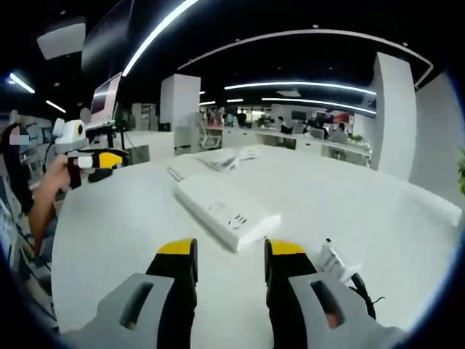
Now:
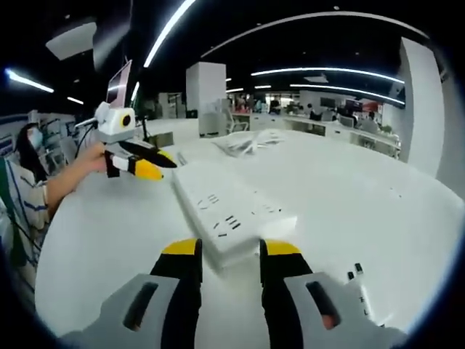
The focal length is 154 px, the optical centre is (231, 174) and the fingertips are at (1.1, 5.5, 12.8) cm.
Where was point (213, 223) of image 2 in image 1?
[227, 221]
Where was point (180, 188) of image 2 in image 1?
[186, 198]
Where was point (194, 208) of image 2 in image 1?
[207, 213]
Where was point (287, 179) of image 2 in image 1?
[268, 190]
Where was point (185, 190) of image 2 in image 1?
[193, 199]
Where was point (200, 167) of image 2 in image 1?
[200, 183]
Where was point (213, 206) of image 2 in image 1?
[222, 210]
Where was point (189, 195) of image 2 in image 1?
[198, 204]
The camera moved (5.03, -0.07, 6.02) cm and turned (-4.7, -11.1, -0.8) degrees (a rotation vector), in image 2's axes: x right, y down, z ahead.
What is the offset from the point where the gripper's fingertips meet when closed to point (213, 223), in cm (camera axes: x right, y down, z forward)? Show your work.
Same point in image 1: (227, 221)
Lens distortion: small
With the camera's turn undone = (227, 221) rotated by (4.7, 11.1, 0.8) degrees = (256, 208)
Shift in x = 256 - 213 = 43 px
Pixels from centre = 256 - 231 = 25 px
Depth = (focal length * move right - pixels from centre * move ahead) / shift = (154 * 5.03 - 25 * 6.02) / 43 = (774.62 - 150.5) / 43 = 624.12 / 43 = 14.5 cm
Right of the camera ~ -1.7 cm
Down from the camera ~ 4.8 cm
From the fingertips = (right, down, depth) - fingertips = (-1.7, 4.8, 14.5) - (1.1, 5.5, 12.8) = (-2.8, -0.7, 1.7) cm
Would the fingertips close on that exact spot? no
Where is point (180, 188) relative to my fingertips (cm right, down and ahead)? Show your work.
Same point in image 1: (186, 198)
Lens distortion: small
With the camera's turn undone = (186, 198) rotated by (4.7, 11.1, 0.8) degrees = (217, 184)
Shift in x = 217 - 180 = 37 px
Pixels from centre = 217 - 231 = -14 px
Depth = (focal length * move right - pixels from centre * move ahead) / shift = (154 * 5.03 - (-14) * 6.02) / 37 = (774.62 - (-84.28)) / 37 = 858.9 / 37 = 23.2 cm
Right of the camera ~ -8.0 cm
Down from the camera ~ 2.2 cm
From the fingertips = (right, down, depth) - fingertips = (-8.0, 2.2, 23.2) - (1.1, 5.5, 12.8) = (-9.1, -3.3, 10.4) cm
Would the fingertips close on that exact spot? no
